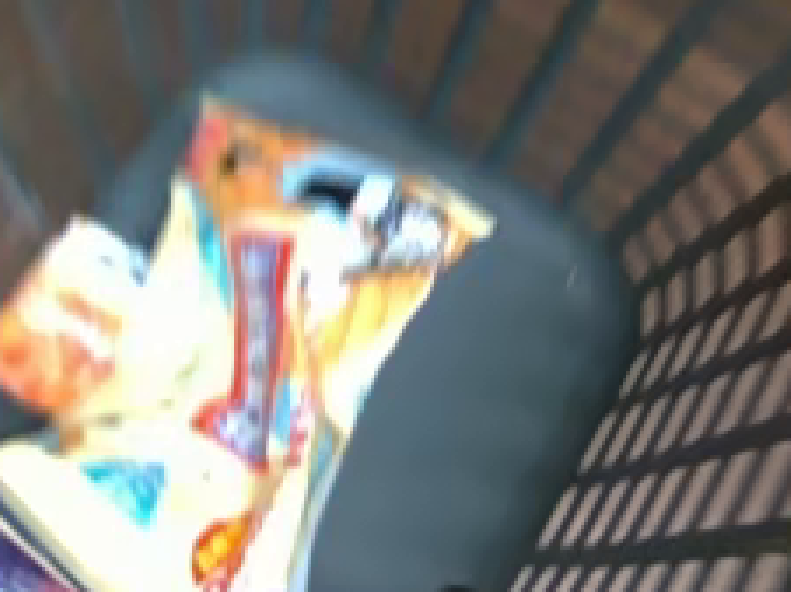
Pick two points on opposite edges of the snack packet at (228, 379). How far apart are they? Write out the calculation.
Real span ≈ 21.9 cm
Opposite edges: (85, 588), (379, 161)
Span in pixels = sqrt((379 - 85)^2 + (588 - 161)^2) = 518 px
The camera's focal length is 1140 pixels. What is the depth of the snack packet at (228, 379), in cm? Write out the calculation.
Depth = focal length * real span / span in pixels = 1140 * 21.9 / 518 = 48.2 cm
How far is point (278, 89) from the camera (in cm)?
52.8
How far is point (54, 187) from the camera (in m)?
0.45
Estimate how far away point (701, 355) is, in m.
0.40
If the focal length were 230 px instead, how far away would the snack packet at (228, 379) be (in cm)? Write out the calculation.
Depth = focal length * real span / span in pixels = 230 * 21.9 / 518 = 9.7 cm
